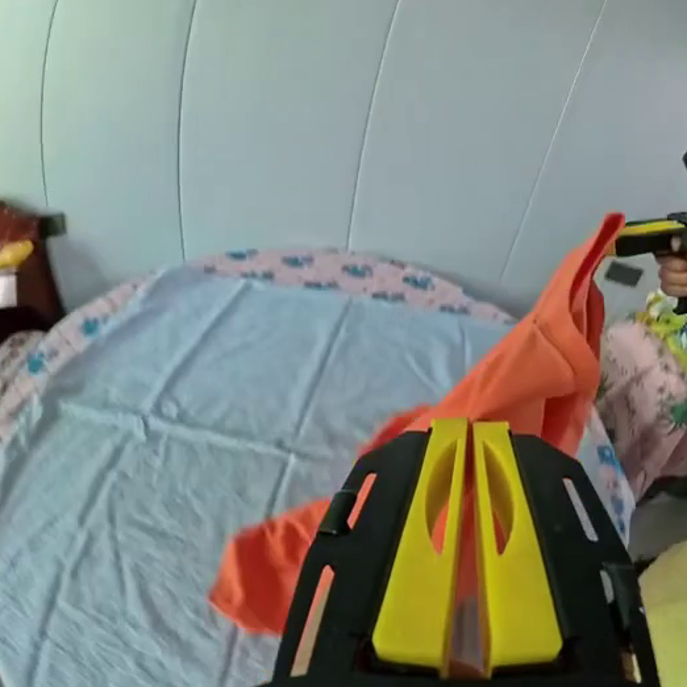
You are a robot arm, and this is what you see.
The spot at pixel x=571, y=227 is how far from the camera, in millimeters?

About 1419 mm from the camera.

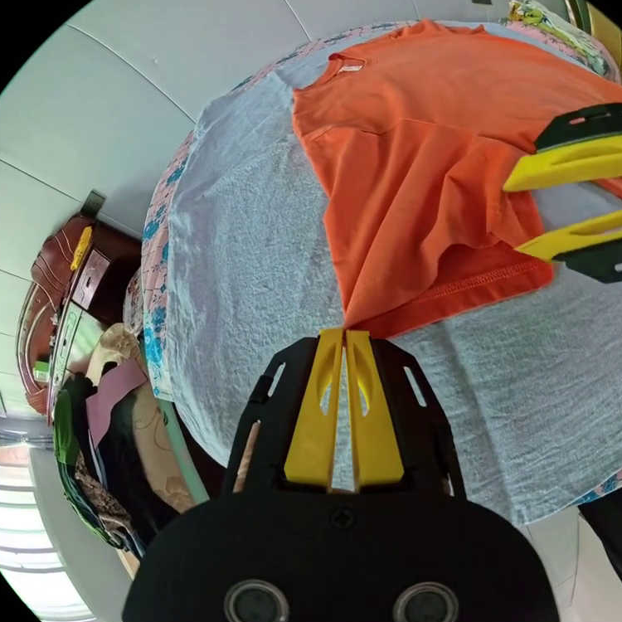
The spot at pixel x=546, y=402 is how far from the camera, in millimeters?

About 121 mm from the camera.

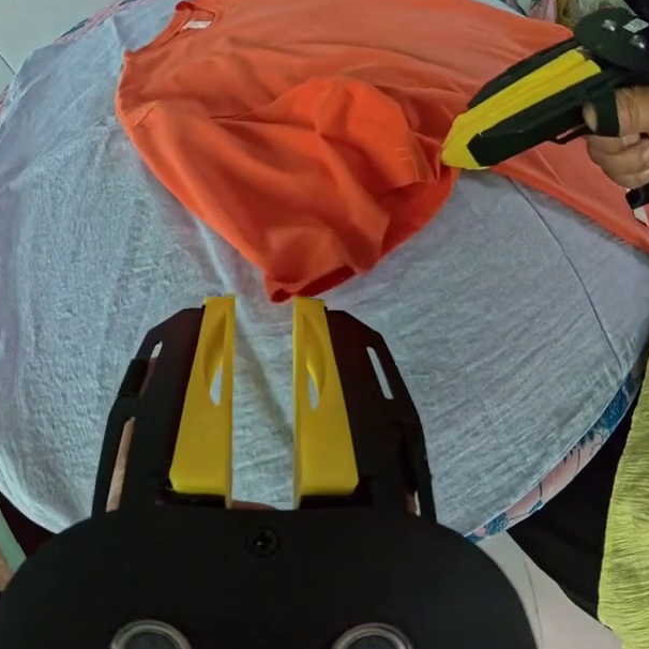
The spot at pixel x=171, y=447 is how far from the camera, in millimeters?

About 63 mm from the camera.

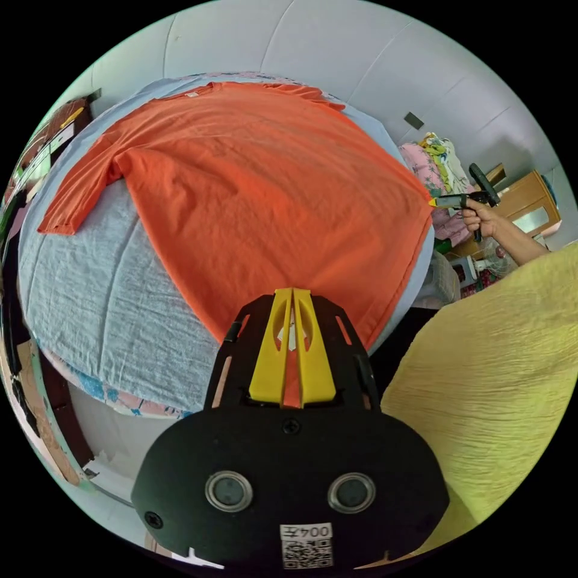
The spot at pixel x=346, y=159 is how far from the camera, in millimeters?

About 326 mm from the camera.

